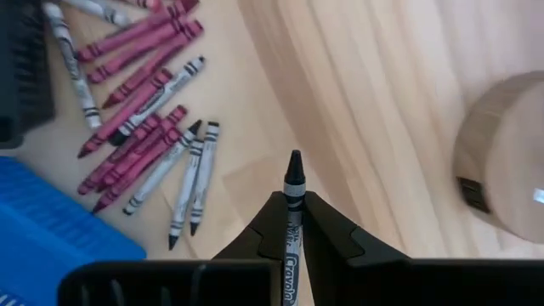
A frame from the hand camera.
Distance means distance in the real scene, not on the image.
From the spot at pixel (358, 192) to the spot at pixel (114, 143) it is 19.5 cm.
From the spot at pixel (122, 137) to the spot at pixel (74, 35) it is 7.7 cm.
From the spot at pixel (175, 65) to the spot at pixel (301, 15) it is 10.0 cm.
The spot at pixel (114, 143) is at a depth of 19.9 cm.
From the look of it, the spot at pixel (274, 229) is 7.3 cm from the camera.
In camera coordinates, the spot at pixel (301, 15) has a depth of 20.4 cm.
Checking the spot at pixel (175, 65) against the spot at pixel (358, 192), the farther from the camera turns out to be the spot at pixel (358, 192).
